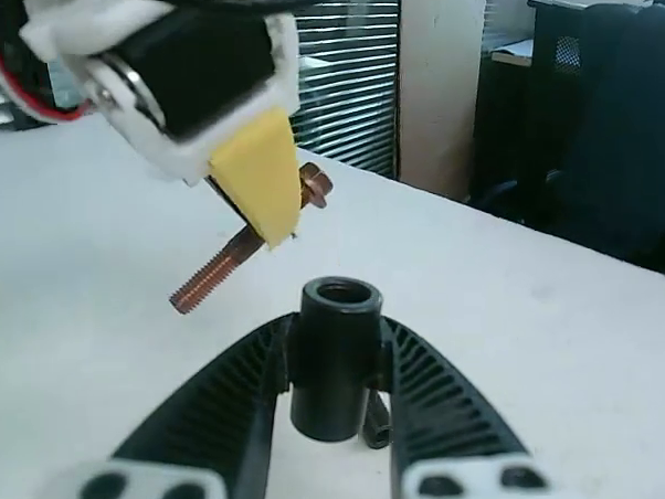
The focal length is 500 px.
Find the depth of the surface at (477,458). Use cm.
About 8.3 centimetres.

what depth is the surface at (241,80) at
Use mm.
It's roughly 143 millimetres from the lens.

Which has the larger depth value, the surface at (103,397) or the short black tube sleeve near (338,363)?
That's the surface at (103,397).

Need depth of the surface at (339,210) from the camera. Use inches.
Roughly 19.5 inches from the viewpoint.

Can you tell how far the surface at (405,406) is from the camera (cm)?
The surface at (405,406) sits about 9.7 centimetres away.

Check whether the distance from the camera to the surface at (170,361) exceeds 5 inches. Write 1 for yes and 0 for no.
1

